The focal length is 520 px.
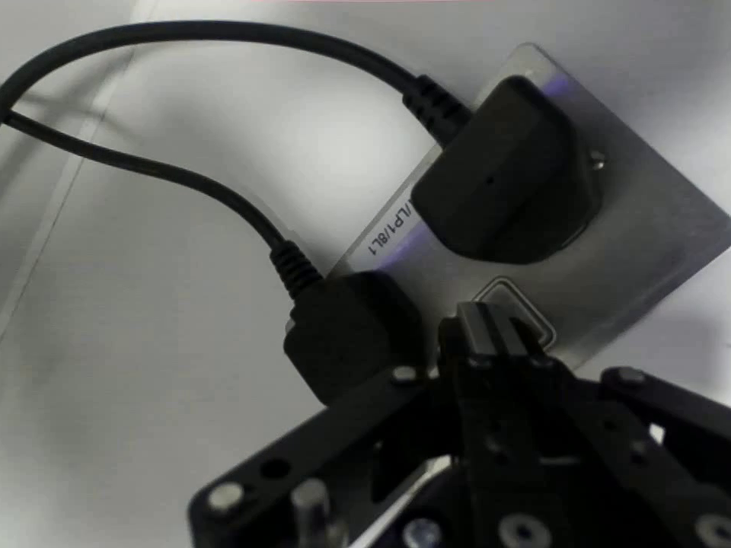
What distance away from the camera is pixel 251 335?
9.51 inches

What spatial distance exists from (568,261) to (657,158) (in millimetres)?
38

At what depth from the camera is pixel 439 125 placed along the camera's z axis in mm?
165

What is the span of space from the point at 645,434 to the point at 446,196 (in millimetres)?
86

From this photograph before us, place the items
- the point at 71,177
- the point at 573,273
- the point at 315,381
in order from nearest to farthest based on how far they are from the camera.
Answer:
1. the point at 573,273
2. the point at 315,381
3. the point at 71,177

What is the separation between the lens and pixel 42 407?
0.35m

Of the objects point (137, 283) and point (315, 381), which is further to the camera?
point (137, 283)

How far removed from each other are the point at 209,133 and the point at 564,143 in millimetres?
163

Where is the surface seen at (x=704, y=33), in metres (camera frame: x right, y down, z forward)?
(0.092, -0.066, 0.140)

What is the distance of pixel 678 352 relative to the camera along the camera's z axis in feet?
0.49

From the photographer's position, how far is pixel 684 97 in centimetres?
14.4

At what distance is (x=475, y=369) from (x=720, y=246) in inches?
3.18

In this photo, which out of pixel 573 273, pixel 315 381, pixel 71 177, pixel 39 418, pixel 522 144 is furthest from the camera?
pixel 39 418

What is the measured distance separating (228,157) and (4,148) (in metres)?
0.12

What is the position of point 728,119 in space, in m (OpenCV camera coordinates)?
(0.098, -0.042, 0.139)

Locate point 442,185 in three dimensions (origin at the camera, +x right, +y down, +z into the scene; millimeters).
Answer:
(23, -27, 156)

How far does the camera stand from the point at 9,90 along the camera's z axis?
20.4 centimetres

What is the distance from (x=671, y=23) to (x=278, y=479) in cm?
15.5

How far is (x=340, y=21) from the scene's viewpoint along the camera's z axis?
197 mm

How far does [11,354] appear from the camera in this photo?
1.205 feet

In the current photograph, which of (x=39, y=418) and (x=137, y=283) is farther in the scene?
(x=39, y=418)

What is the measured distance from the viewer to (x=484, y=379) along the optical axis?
0.12 m

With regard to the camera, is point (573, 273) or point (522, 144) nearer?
point (522, 144)
